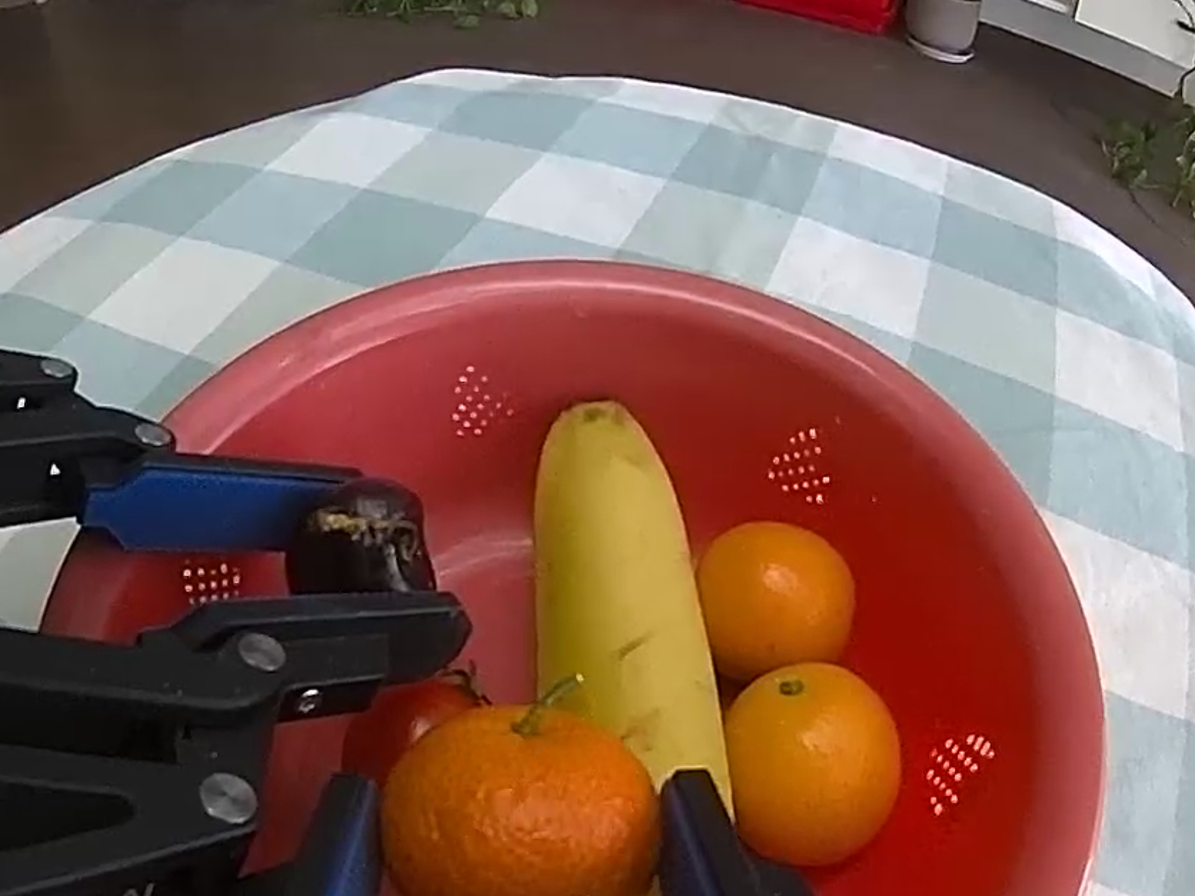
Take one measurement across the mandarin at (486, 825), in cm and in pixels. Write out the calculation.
True span ≈ 3.4 cm
Edge pixels: (386, 847), (653, 790)
Span in the image = √((653 - 386)² + (847 - 790)²) = 273 px
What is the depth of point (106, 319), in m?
0.28
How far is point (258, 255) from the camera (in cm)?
29.9
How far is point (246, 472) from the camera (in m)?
0.15
